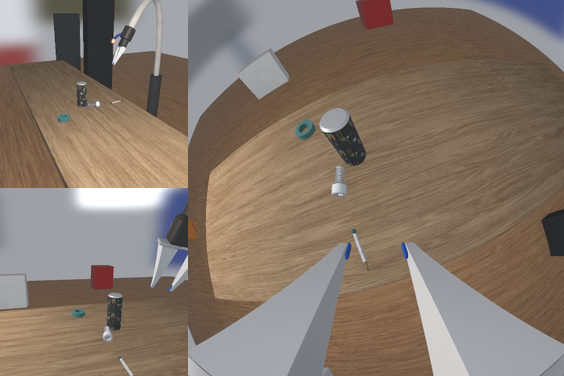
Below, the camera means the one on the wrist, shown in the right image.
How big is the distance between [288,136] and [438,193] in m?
0.438

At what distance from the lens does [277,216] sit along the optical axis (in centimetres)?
36.2

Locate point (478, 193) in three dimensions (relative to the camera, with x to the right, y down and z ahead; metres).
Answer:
(0.210, 0.012, 0.302)

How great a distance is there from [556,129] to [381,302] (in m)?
1.218

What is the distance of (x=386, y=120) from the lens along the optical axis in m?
0.393

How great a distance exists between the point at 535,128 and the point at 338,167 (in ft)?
1.868

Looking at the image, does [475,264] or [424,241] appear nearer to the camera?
[424,241]

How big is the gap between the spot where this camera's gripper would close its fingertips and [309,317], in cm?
7.4

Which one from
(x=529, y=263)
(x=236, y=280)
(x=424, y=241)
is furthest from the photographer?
(x=529, y=263)

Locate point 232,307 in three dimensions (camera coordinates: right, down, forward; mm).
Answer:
(-1510, 1258, 970)

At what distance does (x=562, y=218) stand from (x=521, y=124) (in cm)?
92.2

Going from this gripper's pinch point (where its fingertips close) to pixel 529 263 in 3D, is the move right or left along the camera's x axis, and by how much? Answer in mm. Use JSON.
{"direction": "right", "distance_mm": 1094}

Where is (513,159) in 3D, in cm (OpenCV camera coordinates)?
(33.2, -6.9, 30.7)

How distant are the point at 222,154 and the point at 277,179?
2.382 meters

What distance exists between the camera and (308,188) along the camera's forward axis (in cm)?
37.0

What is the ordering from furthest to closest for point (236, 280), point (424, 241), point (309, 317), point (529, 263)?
point (529, 263)
point (236, 280)
point (424, 241)
point (309, 317)

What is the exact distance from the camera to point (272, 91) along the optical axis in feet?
6.061

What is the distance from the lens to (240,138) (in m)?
1.649

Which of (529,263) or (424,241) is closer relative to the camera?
(424,241)

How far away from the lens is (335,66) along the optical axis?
171.7 centimetres

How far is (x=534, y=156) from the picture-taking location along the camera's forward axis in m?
0.296

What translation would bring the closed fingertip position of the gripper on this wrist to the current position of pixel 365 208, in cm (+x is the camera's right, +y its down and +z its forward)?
(-2.1, 0.1, 22.6)

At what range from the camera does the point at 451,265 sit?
88.1 centimetres

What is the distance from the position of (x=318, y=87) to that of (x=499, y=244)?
7.378ft

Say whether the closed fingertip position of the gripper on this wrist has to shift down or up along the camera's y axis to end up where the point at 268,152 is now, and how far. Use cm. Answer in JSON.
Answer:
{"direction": "up", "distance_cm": 14.8}

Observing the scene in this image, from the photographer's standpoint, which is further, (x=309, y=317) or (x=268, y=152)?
(x=268, y=152)

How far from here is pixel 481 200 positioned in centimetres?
29.6
